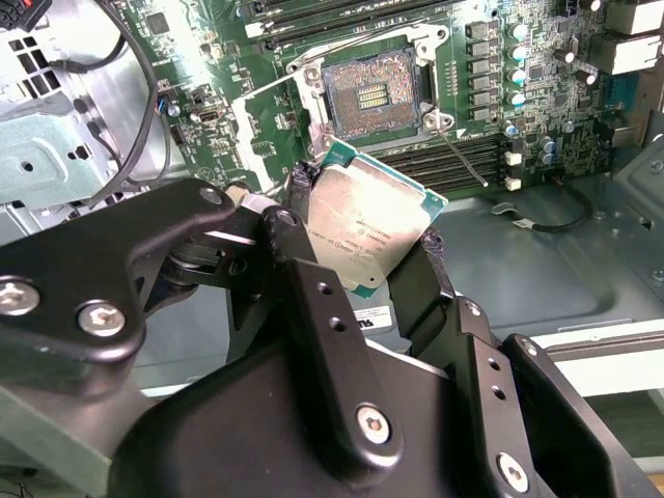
Comparing the point at (53, 73) and the point at (43, 133), the smaller distance from the camera belongs to the point at (43, 133).
Comparing the point at (162, 244) and the point at (368, 112), the smaller distance from the camera belongs to the point at (162, 244).
Comparing the point at (489, 394) and the point at (584, 165), the smaller distance from the camera belongs to the point at (489, 394).
The range from the camera to the point at (389, 132) is 28.6 centimeters.
A straight line from the point at (389, 132) to the point at (43, 133) would be 20.5 centimeters long.
